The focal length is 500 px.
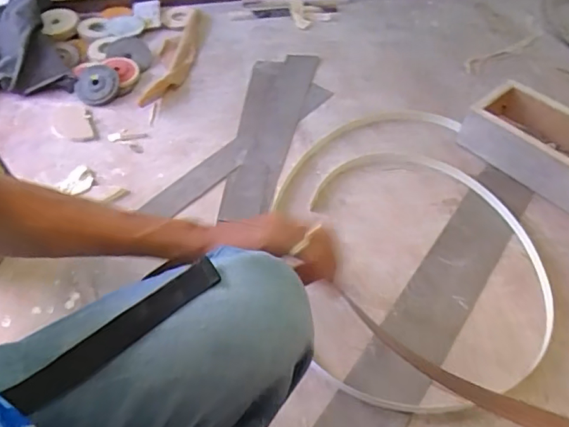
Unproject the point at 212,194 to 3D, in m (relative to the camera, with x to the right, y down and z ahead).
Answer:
(-0.139, -0.036, 0.963)

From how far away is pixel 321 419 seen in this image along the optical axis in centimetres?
67.1

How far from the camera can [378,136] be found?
1.035 meters

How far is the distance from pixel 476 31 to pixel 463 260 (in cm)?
75.5

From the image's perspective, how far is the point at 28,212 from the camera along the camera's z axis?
1.478 feet

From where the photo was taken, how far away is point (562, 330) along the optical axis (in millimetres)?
767

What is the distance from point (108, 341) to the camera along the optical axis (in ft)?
1.135

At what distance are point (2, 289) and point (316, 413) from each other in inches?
21.78

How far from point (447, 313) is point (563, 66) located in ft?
2.691

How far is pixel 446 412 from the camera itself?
0.683 meters

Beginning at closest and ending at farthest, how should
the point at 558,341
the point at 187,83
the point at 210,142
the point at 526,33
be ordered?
the point at 558,341, the point at 210,142, the point at 187,83, the point at 526,33

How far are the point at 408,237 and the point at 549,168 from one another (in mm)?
296

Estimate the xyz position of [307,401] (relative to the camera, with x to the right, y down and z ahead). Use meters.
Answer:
(0.032, 0.262, 0.696)

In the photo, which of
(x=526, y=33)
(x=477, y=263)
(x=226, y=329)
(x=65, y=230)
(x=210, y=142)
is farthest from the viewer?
(x=526, y=33)

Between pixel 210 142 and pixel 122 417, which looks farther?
pixel 210 142

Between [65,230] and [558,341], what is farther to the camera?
[558,341]

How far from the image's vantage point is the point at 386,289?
804mm

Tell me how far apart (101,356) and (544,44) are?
137.3 centimetres

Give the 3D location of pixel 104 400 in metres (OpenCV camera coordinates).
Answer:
(-0.121, 0.126, 0.337)

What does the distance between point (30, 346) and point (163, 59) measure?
3.321 feet

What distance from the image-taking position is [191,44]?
1.277 meters

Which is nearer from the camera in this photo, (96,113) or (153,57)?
(96,113)

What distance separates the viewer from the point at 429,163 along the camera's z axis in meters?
0.984
